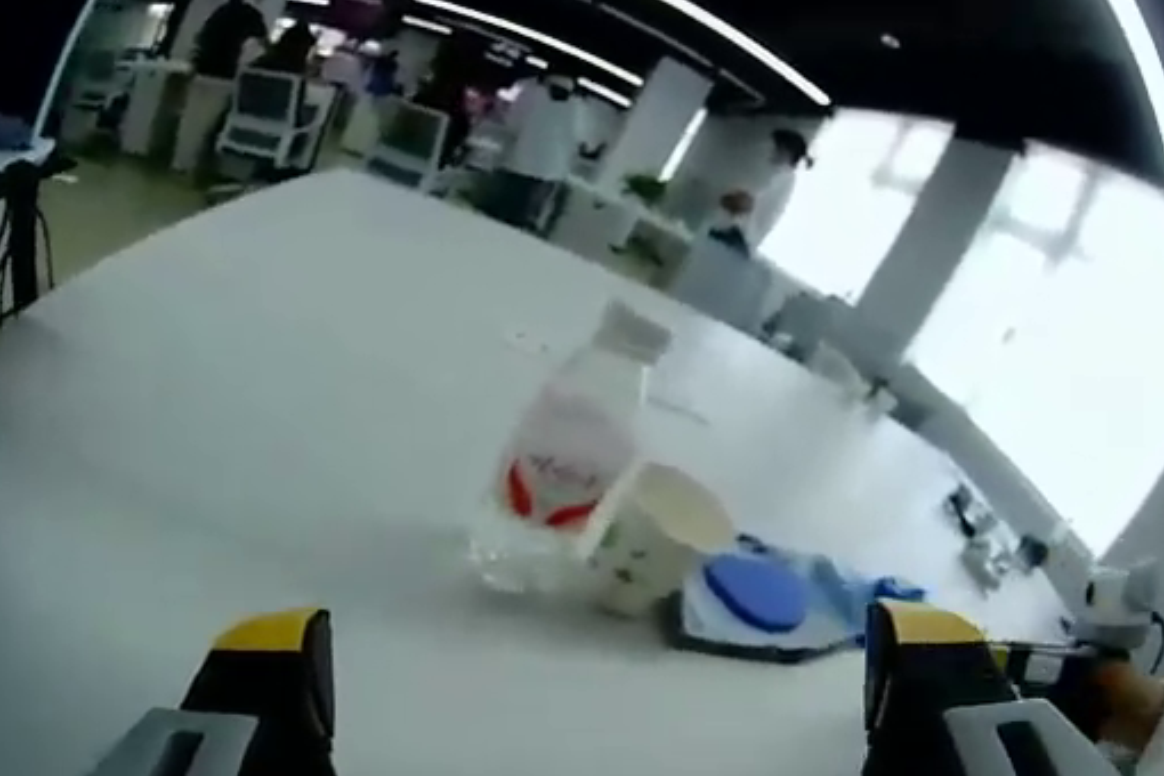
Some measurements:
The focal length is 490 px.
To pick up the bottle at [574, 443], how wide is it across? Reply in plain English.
Roughly 5.4 centimetres.
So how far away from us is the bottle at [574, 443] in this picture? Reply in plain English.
Estimated at 21.6 centimetres.
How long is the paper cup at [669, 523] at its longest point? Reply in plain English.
My estimate is 8.8 centimetres.
